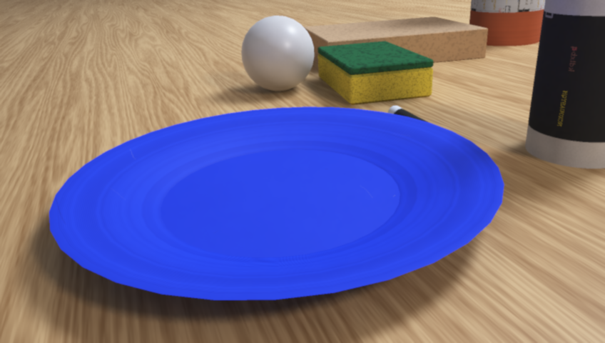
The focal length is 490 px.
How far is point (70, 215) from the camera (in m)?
0.210
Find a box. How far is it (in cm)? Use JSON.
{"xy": [409, 36], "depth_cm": 52.1}
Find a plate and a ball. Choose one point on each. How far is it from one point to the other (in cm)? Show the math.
Plate: at (276, 203), depth ≈ 23.8 cm
Ball: at (277, 53), depth ≈ 41.6 cm
Offset across the image ≈ 11.6 cm
Depth offset = 41.6 − 23.8 = 17.8 cm
Total distance = √(offset across the image² + depth offset²) = √(11.6² + 17.8²) = 21.2 cm
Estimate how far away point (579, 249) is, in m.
0.196
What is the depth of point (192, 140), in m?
0.304
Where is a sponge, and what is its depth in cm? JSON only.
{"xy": [375, 72], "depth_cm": 39.5}
